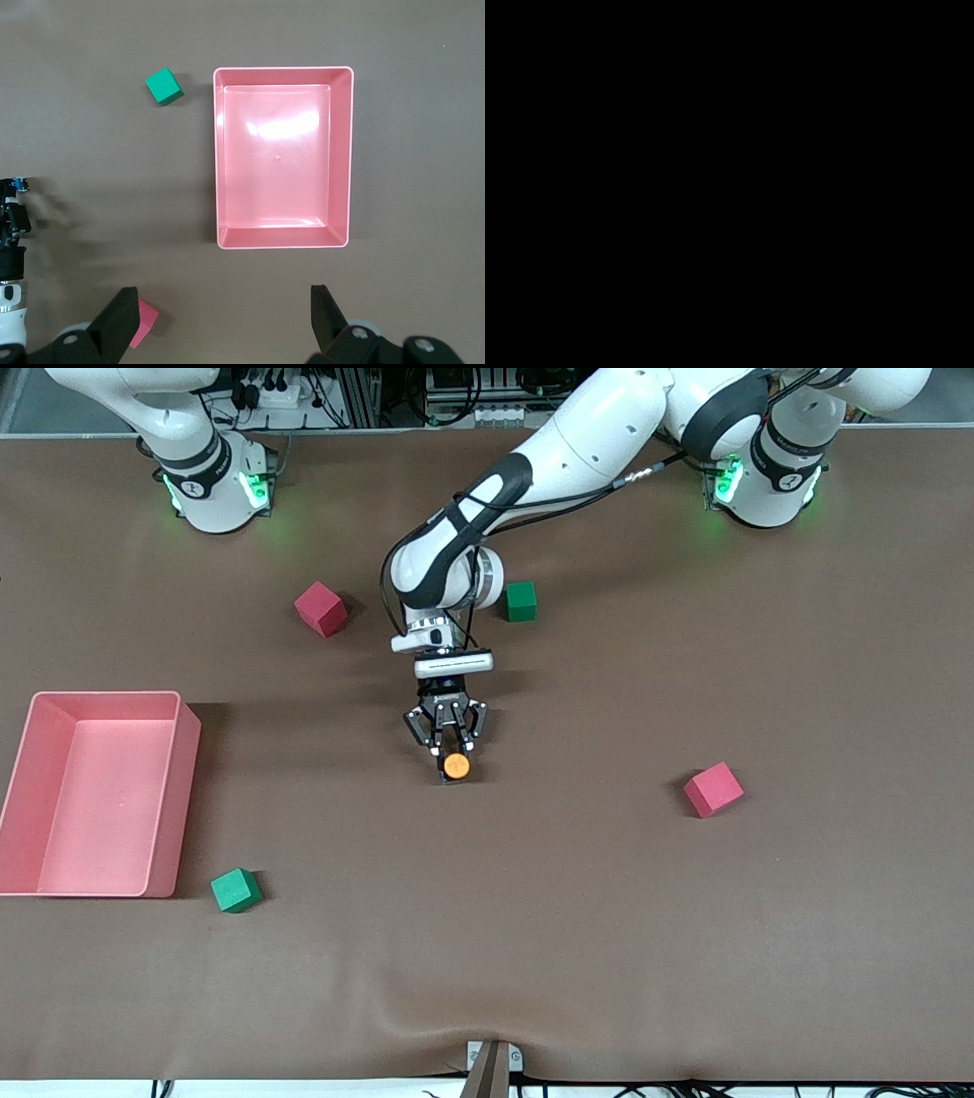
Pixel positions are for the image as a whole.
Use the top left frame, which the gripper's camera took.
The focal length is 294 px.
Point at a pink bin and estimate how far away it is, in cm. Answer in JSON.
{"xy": [220, 151], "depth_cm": 55.5}
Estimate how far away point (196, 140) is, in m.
0.61
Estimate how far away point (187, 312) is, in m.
0.66
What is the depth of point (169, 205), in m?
0.63
